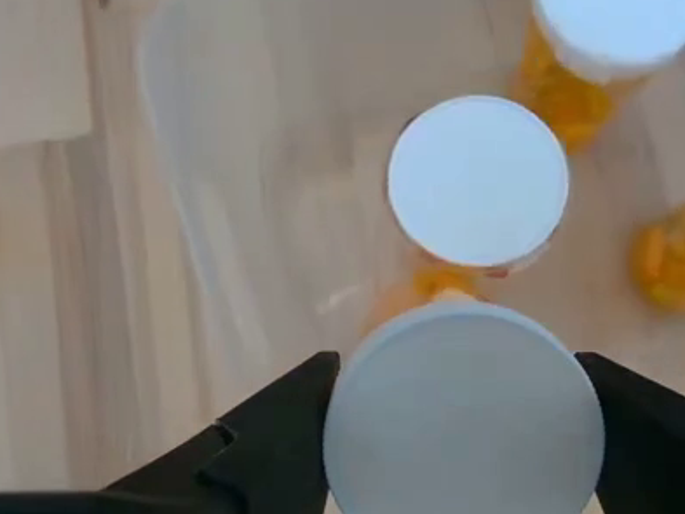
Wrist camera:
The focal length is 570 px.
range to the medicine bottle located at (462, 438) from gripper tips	1 in
